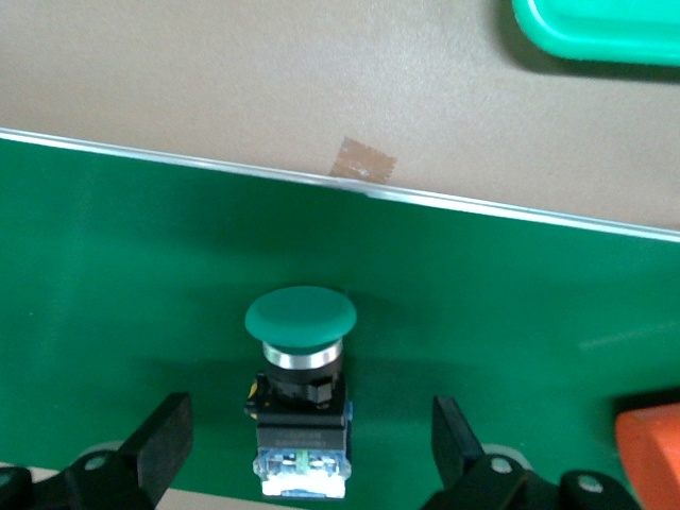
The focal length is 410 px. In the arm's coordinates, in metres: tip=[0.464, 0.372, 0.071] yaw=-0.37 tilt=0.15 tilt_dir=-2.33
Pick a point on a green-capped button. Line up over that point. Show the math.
Green-capped button: pixel (302, 372)
Spot straight below the gripper: (315, 406)
Error right in the image ≈ -0.002 m
Error up in the image ≈ 0.024 m
Image right, in the arm's axes = (cos(yaw), sin(yaw)) = (cos(-0.37), sin(-0.37)) = (0.932, -0.362)
Image up, in the arm's axes = (-sin(yaw), cos(yaw)) = (0.362, 0.932)
Move = error right × image right + error up × image up = -0.002 × (0.932, -0.362) + 0.024 × (0.362, 0.932) = (0.007, 0.023) m
New position = tip + move = (0.464, 0.372) + (0.007, 0.023) = (0.471, 0.395) m
Length of the move = √(0.007² + 0.023²) = 0.024 m
Lined up before the move (within 0.02 m)? 0.024 ≥ 0.02, so no
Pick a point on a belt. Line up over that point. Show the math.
Belt: pixel (107, 319)
Spot straight below the gripper: (315, 406)
Error right in the image ≈ -0.085 m
Error up in the image ≈ 0.034 m
Image right, in the arm's axes = (cos(yaw), sin(yaw)) = (cos(-0.37), sin(-0.37)) = (0.932, -0.362)
Image up, in the arm's axes = (-sin(yaw), cos(yaw)) = (0.362, 0.932)
Move = error right × image right + error up × image up = -0.085 × (0.932, -0.362) + 0.034 × (0.362, 0.932) = (-0.067, 0.062) m
New position = tip + move = (0.464, 0.372) + (-0.067, 0.062) = (0.397, 0.434) m
Length of the move = √((-0.067)² + 0.062²) = 0.091 m
Lined up before the move (within 0.02 m)? 0.091 ≥ 0.02, so no
